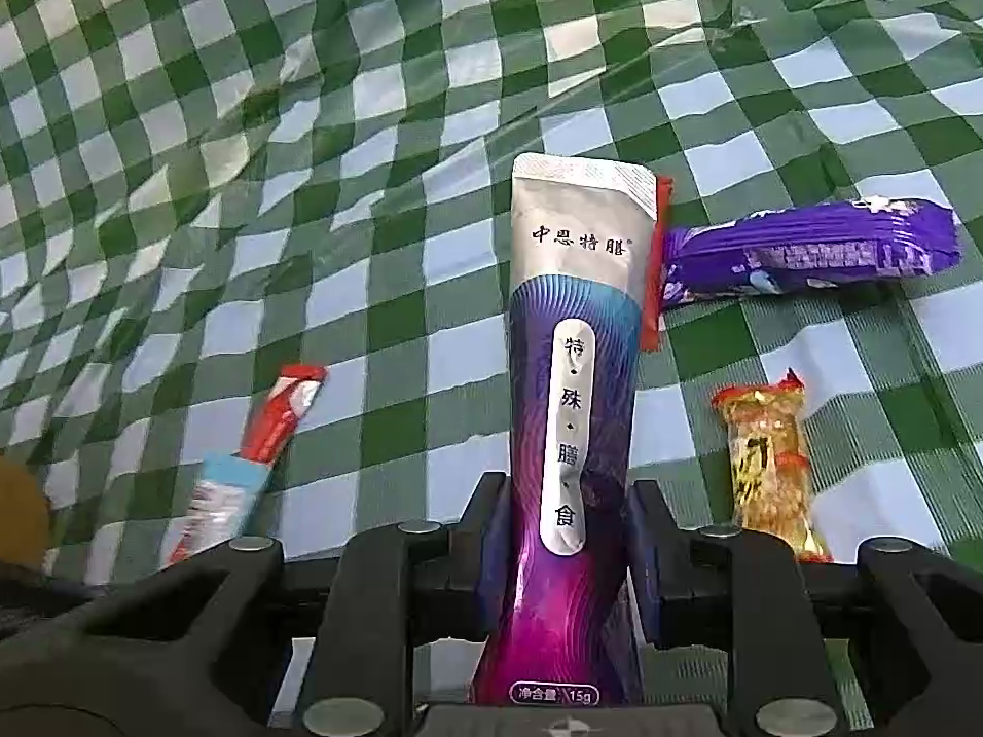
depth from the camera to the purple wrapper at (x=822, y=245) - 23.2 cm
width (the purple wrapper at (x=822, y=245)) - 2.6 cm
